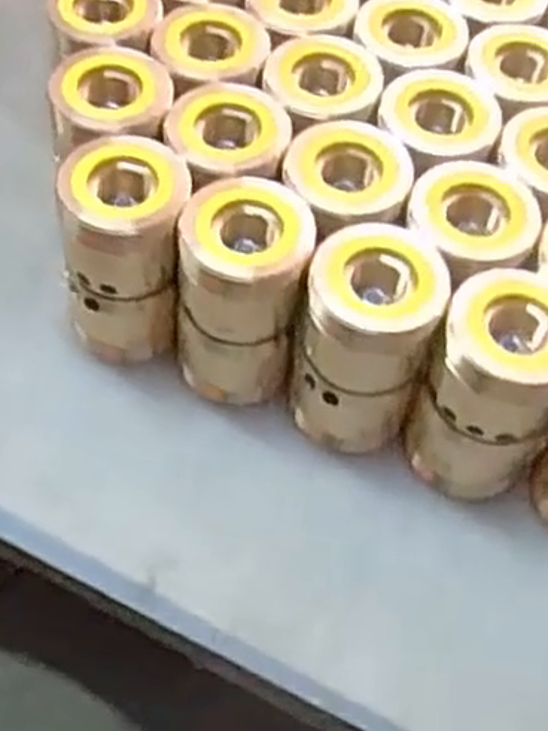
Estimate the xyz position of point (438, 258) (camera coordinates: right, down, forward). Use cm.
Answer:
(4.9, -3.2, 29.7)

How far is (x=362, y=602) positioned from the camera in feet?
1.001

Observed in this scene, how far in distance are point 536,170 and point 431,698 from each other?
169 millimetres

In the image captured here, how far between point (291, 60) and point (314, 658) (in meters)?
0.199

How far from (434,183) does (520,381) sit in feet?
0.242

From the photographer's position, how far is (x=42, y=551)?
1.026ft

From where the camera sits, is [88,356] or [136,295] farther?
[88,356]

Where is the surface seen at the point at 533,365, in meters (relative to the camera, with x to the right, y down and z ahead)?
(0.072, 0.000, 0.278)

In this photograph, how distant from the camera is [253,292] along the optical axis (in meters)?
0.291

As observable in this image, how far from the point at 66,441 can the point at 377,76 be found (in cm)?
16.4

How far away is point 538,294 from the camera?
0.960ft

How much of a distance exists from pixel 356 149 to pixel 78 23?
0.111 m

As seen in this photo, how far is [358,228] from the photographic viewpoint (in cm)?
30.1

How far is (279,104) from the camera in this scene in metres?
0.329

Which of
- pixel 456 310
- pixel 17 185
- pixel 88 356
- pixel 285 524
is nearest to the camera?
pixel 456 310

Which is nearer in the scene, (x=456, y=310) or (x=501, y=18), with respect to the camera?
(x=456, y=310)

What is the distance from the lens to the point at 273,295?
29.6 cm

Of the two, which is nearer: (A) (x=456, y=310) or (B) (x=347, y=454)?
(A) (x=456, y=310)

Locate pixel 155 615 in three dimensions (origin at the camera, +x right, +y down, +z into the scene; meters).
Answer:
(-0.036, 0.076, 0.305)

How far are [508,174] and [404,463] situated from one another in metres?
0.101

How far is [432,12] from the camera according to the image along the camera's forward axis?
14.33 inches

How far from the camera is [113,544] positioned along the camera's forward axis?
31.3 centimetres

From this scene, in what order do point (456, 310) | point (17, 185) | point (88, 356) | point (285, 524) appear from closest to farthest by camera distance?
1. point (456, 310)
2. point (285, 524)
3. point (88, 356)
4. point (17, 185)
